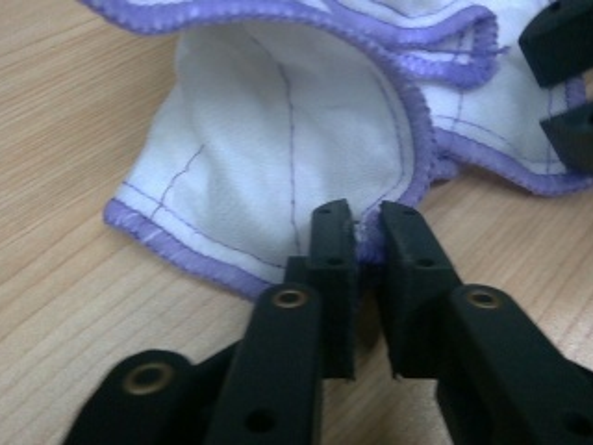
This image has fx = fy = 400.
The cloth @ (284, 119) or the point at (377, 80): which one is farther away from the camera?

cloth @ (284, 119)

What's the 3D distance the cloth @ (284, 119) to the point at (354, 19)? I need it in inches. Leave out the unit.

1.3

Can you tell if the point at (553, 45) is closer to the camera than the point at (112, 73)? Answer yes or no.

Yes.

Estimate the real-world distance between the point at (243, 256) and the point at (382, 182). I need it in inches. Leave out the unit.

1.7

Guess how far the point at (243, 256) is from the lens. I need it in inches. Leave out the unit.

4.4

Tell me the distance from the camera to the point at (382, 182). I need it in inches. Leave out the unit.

3.8

